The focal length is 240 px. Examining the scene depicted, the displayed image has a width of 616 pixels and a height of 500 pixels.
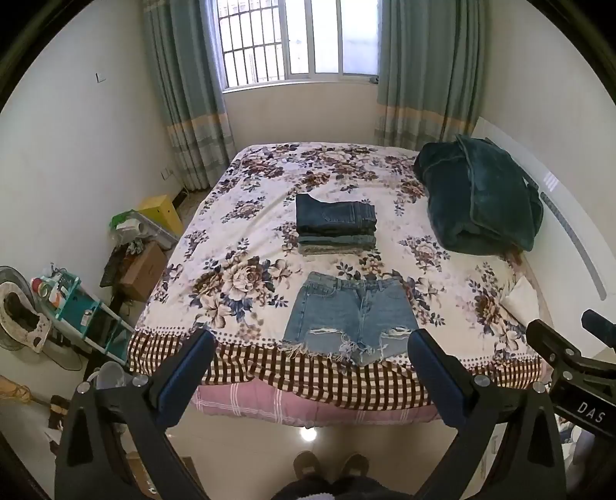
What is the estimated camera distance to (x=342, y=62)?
1.377 metres

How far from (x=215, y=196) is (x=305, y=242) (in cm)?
76.5

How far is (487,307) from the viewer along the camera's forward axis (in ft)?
2.450

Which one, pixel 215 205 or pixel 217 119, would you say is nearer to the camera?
pixel 215 205

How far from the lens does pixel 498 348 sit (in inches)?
24.79

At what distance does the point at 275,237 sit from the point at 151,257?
3.504 ft

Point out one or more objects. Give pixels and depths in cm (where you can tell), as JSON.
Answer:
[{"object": "dark green bundled blanket", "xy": [481, 200], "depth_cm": 77.9}, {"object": "cluttered teal shelf", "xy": [77, 303]}]

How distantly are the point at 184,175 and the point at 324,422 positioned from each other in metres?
2.475

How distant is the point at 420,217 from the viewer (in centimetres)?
109.1

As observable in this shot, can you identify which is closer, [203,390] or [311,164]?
[203,390]

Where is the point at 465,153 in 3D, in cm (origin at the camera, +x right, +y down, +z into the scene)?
(80.9, -55.5, 93.0)

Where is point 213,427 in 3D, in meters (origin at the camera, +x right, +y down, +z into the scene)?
(-0.475, 0.832, 0.893)

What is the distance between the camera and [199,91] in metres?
1.431

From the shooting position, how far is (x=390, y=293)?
825mm

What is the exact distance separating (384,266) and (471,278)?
41.2cm

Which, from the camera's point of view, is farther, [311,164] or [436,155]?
[311,164]

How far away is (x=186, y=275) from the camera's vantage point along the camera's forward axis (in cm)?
93.4

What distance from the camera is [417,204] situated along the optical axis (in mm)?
1151
